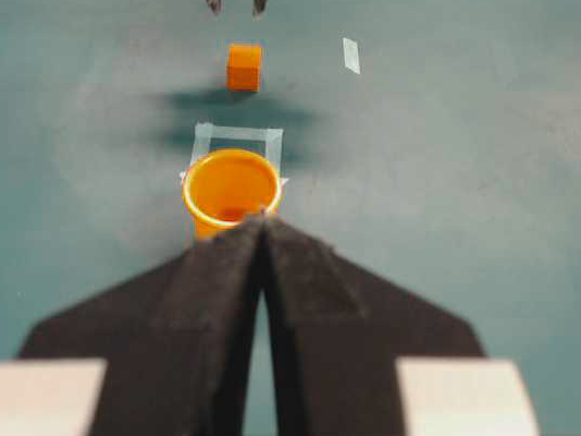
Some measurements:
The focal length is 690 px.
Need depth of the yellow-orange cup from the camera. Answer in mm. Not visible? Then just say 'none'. 456
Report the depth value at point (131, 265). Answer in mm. 455
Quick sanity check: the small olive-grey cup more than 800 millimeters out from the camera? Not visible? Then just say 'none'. none
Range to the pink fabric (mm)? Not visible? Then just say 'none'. none
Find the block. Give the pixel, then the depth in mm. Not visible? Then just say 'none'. (244, 67), 562 millimeters
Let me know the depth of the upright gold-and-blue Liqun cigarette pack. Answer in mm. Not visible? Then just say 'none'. none
